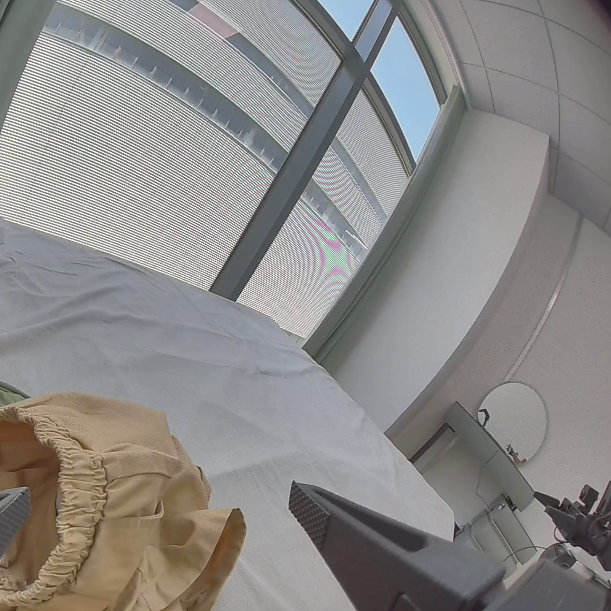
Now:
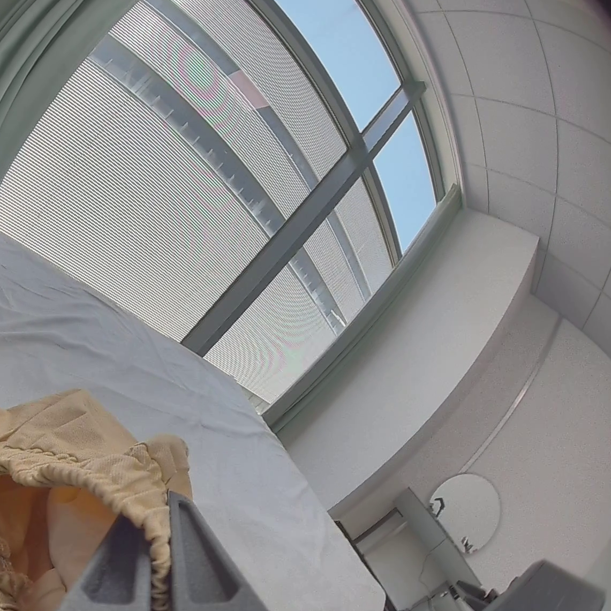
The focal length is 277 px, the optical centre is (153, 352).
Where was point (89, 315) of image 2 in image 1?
[119, 283]
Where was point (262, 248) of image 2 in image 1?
[271, 182]
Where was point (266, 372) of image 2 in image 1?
[299, 306]
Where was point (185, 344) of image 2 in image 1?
[215, 291]
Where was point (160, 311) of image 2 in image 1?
[180, 262]
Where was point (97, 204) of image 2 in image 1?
[96, 167]
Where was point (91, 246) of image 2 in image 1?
[99, 212]
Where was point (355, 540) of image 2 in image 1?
[412, 459]
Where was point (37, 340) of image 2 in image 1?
[81, 321]
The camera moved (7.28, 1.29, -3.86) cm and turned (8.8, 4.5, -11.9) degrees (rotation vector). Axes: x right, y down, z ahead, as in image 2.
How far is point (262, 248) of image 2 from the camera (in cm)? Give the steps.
Match in image 1: (271, 182)
Lens distortion: too large to triangulate
Depth by eye: about 150.0 cm
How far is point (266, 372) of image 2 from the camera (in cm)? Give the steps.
Match in image 1: (299, 306)
Lens distortion: too large to triangulate
Depth by eye: about 192.3 cm
